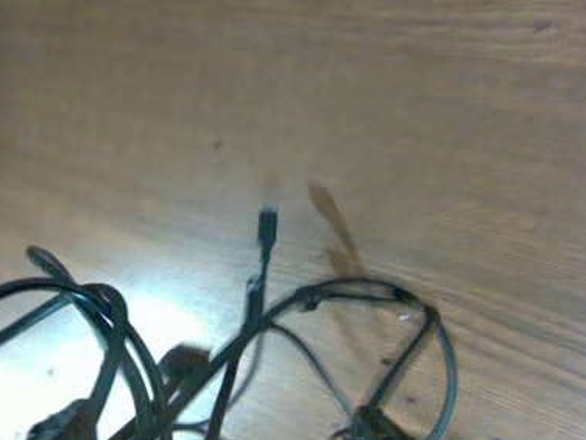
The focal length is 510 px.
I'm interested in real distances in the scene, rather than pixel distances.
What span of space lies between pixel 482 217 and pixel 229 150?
0.179 metres

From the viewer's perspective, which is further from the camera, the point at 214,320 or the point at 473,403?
the point at 214,320

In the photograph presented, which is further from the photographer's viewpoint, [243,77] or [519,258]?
[243,77]

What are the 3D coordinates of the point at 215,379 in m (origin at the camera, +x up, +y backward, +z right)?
(-0.130, -0.401, -0.063)

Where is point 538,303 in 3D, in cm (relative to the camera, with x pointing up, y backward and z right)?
(-4.7, -29.7, 13.5)

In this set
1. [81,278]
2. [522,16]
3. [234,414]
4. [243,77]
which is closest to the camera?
[522,16]

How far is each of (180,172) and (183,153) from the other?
0.015 metres

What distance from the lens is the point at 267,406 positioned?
382 millimetres

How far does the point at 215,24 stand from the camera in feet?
1.238

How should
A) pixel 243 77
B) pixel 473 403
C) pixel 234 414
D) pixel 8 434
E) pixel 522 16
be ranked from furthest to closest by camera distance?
pixel 8 434 > pixel 234 414 > pixel 243 77 > pixel 473 403 > pixel 522 16

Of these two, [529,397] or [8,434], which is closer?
[529,397]

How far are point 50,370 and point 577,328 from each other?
0.468 meters

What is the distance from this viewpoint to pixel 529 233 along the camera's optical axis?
0.975 ft

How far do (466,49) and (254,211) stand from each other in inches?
6.70

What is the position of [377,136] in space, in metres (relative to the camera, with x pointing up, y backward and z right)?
(0.052, -0.330, 0.052)

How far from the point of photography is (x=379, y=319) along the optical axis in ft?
1.109

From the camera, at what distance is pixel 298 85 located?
351 millimetres

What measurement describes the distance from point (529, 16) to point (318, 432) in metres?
0.292

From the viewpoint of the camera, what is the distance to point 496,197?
0.303 m

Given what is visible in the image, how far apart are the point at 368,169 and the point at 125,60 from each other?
0.232 metres

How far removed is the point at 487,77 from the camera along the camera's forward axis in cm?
30.1

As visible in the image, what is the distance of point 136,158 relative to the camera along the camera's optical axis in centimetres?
42.2

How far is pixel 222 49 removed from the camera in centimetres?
37.7
